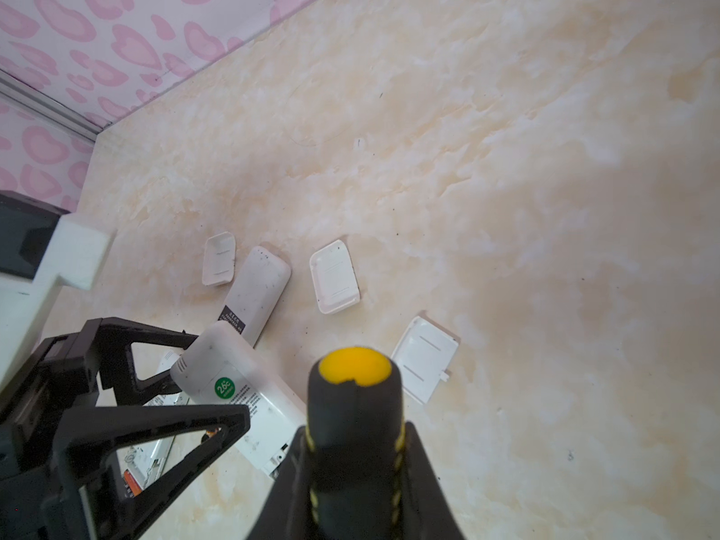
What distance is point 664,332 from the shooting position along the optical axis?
0.547 feet

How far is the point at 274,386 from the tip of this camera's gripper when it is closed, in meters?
0.14

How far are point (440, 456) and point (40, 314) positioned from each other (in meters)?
0.23

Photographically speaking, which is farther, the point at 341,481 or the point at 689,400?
the point at 689,400

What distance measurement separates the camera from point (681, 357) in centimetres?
16.1

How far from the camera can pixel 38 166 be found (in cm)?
60.2

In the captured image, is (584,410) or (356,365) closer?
(356,365)

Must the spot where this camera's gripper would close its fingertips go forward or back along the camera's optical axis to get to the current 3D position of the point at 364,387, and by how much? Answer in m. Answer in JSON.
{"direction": "back", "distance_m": 0.023}

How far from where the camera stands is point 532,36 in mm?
239

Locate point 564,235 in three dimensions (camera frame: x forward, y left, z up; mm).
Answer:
(198, -131, 21)

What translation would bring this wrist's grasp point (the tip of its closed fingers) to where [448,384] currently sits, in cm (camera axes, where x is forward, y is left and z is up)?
(11.4, -6.4, -2.2)

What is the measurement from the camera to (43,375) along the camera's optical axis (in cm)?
15.0

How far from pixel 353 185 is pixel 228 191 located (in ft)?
0.59

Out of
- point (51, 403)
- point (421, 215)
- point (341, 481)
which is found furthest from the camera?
point (421, 215)

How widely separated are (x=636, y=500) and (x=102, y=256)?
11.35 inches

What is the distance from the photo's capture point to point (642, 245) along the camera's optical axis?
7.07 inches

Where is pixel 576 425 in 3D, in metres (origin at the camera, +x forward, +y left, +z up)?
(0.174, -0.122, -0.082)

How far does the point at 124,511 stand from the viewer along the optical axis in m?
0.13

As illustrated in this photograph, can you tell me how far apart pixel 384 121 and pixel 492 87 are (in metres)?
0.09

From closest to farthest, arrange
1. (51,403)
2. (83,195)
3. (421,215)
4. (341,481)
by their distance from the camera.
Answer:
(341,481) < (51,403) < (421,215) < (83,195)

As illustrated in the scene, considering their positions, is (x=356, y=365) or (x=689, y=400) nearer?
(x=356, y=365)

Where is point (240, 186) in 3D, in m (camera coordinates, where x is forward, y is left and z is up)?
(0.363, 0.145, 0.095)

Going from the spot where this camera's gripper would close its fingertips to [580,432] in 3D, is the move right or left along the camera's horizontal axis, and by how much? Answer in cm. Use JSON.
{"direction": "right", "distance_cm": 12.7}

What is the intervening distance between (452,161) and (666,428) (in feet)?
0.64

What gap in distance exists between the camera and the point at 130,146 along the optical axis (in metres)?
0.54

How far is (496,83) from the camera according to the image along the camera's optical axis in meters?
0.24

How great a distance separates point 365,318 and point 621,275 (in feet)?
0.54
